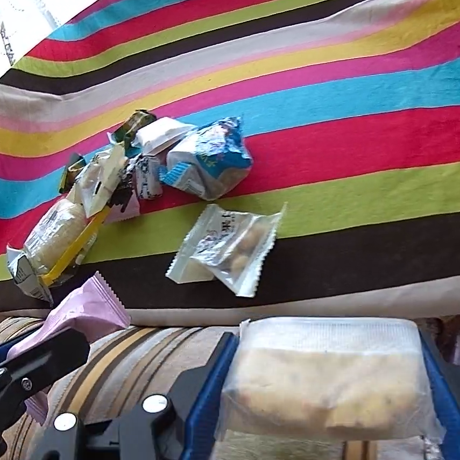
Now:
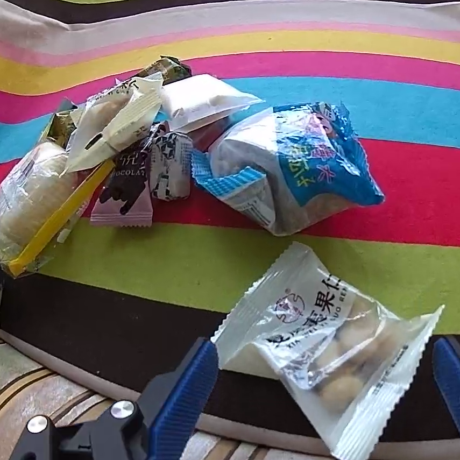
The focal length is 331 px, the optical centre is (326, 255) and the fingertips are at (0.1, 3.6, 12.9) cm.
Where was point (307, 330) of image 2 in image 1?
[218, 243]
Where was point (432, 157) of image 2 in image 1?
[311, 132]
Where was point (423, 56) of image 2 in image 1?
[317, 62]
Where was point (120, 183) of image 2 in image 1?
[119, 196]
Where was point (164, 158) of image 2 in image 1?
[143, 173]
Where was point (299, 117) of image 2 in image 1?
[210, 129]
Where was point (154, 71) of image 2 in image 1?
[132, 122]
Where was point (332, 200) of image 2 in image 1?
[234, 171]
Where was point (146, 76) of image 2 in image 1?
[127, 126]
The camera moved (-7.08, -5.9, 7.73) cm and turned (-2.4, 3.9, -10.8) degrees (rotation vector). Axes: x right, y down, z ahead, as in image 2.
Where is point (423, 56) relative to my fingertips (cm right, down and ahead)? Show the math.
In image 1: (317, 62)
Lens distortion: too large to triangulate
Depth ≈ 23.0 cm
Right of the camera ≈ 8.0 cm
Down from the camera ≈ -16.5 cm
Offset = (right, down, depth) − fingertips = (8.0, -16.5, 23.0) − (0.1, 3.6, 12.9) = (7.9, -20.1, 10.1) cm
Between the fingers? no
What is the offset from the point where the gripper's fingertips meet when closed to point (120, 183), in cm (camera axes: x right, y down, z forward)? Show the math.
In image 1: (119, 196)
Lens distortion: too large to triangulate
Depth ≈ 15.1 cm
Right of the camera ≈ -11.1 cm
Down from the camera ≈ -3.9 cm
Offset = (right, down, depth) − fingertips = (-11.1, -3.9, 15.1) − (0.1, 3.6, 12.9) = (-11.2, -7.5, 2.2) cm
Between the fingers? no
